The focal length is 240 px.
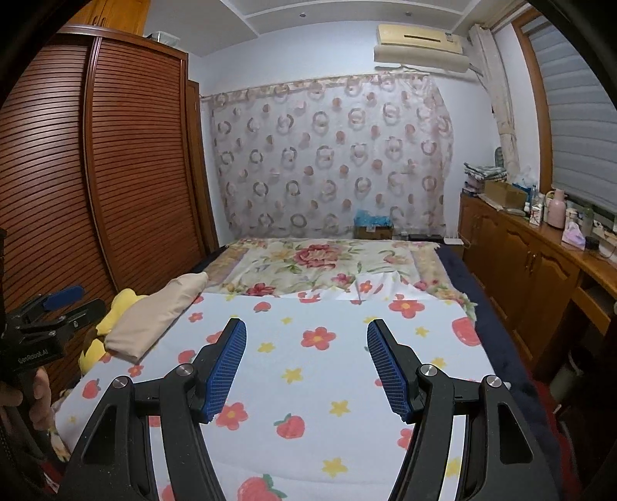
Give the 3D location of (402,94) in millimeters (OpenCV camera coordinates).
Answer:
(773, -1395, 1556)

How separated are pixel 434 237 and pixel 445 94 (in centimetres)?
131.9

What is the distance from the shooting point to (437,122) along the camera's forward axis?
1.593m

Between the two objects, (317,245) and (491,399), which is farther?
(317,245)

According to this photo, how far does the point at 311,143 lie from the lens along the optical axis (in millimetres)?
1880

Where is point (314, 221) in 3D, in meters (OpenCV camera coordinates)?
(0.039, -0.368, 2.153)

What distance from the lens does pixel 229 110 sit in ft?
5.973

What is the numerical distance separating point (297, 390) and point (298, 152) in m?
1.999

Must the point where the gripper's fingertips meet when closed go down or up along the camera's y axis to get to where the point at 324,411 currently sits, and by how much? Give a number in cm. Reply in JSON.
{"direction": "down", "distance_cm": 12.2}

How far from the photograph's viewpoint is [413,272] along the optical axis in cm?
105.0

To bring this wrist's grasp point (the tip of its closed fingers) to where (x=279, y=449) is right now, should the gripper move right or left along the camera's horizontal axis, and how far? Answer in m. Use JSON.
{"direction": "left", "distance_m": 0.030}

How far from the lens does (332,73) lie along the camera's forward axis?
1.575 m

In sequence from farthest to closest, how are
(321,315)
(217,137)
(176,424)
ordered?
(217,137)
(321,315)
(176,424)

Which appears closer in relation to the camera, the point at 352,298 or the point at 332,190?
the point at 352,298

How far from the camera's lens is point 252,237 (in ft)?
7.593

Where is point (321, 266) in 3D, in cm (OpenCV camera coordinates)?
(5.7, 2.3, 117.6)

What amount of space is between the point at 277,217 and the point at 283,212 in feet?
0.235

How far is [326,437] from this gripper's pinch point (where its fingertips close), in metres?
0.149

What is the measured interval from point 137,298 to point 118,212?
44.6 cm

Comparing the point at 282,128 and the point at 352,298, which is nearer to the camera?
the point at 352,298

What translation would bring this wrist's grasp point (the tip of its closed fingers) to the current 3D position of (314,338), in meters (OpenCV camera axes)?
(0.006, 0.072, 0.206)

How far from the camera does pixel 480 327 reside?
633 millimetres

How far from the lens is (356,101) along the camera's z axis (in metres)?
1.660

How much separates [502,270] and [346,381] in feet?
5.202

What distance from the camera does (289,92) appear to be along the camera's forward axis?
5.564ft

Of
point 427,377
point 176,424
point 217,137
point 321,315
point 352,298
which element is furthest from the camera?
point 217,137

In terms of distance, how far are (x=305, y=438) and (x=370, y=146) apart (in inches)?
80.63
